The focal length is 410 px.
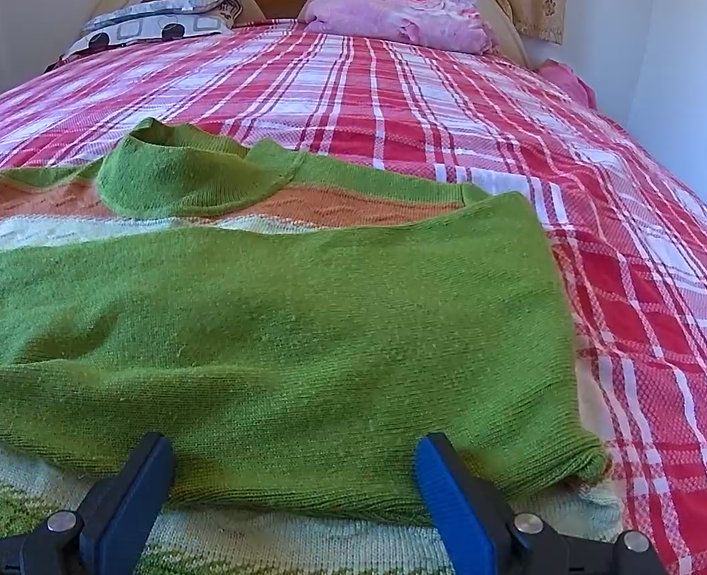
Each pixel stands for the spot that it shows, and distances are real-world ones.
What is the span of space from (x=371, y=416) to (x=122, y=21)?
1516 millimetres

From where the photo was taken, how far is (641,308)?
0.197 m

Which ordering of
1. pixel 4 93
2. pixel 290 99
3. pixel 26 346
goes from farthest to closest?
pixel 4 93, pixel 290 99, pixel 26 346

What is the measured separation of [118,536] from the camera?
2.22 inches

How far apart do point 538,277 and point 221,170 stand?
0.174m

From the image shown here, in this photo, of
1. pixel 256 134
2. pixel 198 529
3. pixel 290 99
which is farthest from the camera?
pixel 290 99

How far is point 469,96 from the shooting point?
1.637 ft

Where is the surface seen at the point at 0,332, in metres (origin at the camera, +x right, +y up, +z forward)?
(-0.146, -0.015, 0.123)

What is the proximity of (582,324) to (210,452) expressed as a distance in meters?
0.170

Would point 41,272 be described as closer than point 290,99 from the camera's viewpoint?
Yes

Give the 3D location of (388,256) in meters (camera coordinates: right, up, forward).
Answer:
(0.015, 0.013, 0.176)

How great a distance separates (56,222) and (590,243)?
1.068 feet

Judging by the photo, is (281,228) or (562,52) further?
(562,52)

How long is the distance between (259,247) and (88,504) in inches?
5.07

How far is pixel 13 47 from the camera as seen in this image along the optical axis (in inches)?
47.60

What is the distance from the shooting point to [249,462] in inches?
4.11

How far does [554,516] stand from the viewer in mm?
100

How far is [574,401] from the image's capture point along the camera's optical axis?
0.114 metres

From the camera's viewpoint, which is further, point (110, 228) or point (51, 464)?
point (110, 228)

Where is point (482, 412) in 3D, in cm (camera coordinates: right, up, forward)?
(4.1, -3.8, 11.9)

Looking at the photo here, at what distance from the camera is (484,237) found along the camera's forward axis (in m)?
0.190

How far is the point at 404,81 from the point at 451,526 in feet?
1.820

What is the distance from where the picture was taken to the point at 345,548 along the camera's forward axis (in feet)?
0.301
